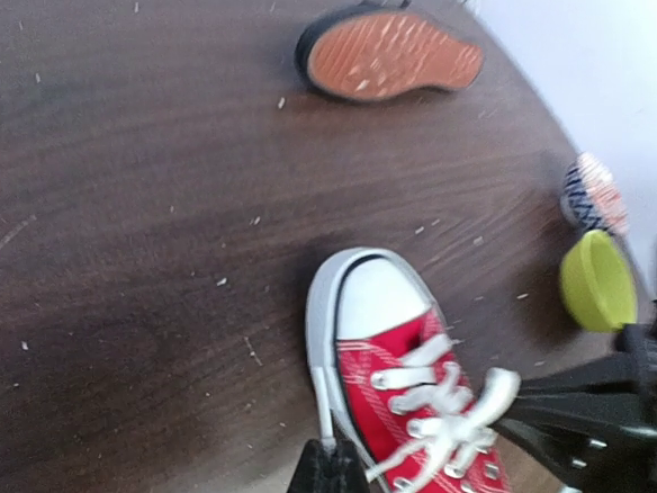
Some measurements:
Operator: If I'm looking through this camera, how far away is the surface at x=641, y=312?
Robot: About 43.9 cm
Operator: does the surface at x=619, y=490 exceed 7 cm in distance from the camera
True or false?
Robot: True
Operator: is the surface at x=359, y=348 closer than 11 cm to the camera
True or false?
Robot: False
Operator: Depth reading at the surface at x=353, y=321?
Robot: About 19.2 cm
Operator: Range to the surface at x=149, y=463?
Robot: About 15.8 cm
Operator: Please report the distance between the lens and the surface at x=198, y=359.
Robot: About 19.2 cm
Operator: I want to know how far the surface at x=361, y=486 is from the camera.
Robot: About 6.7 cm
Operator: In three-dimensional space, how far apart are the surface at x=198, y=359 and the surface at x=149, y=463?
Robot: About 6.4 cm
